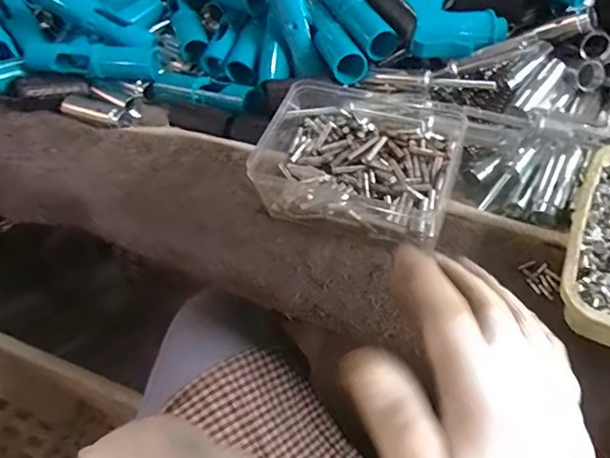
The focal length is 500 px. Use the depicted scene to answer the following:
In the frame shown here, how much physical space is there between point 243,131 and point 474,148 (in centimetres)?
20.5

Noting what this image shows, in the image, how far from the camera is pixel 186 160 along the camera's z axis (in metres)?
0.453

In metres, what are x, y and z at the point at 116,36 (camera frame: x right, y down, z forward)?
(-0.196, -0.204, 0.546)

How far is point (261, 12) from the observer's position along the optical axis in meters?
0.516

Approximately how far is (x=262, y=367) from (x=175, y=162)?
0.227 metres

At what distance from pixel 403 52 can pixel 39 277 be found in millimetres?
948

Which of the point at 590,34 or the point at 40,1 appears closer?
the point at 590,34

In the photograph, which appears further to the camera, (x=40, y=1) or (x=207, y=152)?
(x=40, y=1)

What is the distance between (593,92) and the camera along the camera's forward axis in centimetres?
41.9

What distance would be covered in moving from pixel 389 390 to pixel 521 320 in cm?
8.0

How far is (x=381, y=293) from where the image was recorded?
357mm

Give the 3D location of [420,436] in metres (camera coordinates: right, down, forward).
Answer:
(0.044, 0.077, 0.185)

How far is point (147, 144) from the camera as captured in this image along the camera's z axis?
1.554 feet

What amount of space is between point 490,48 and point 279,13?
199 millimetres

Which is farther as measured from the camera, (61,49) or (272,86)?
(61,49)

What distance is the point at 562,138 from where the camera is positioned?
1.247ft

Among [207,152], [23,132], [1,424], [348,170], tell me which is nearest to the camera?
[348,170]

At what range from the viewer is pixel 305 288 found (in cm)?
38.3

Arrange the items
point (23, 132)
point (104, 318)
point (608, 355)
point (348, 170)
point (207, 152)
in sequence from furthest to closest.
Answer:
1. point (104, 318)
2. point (23, 132)
3. point (207, 152)
4. point (348, 170)
5. point (608, 355)

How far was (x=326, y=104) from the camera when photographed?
43.1cm

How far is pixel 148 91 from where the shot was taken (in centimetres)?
53.1

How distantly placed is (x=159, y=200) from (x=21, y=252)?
0.834m

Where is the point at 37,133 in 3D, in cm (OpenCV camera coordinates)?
(-25.3, -9.2, 50.7)
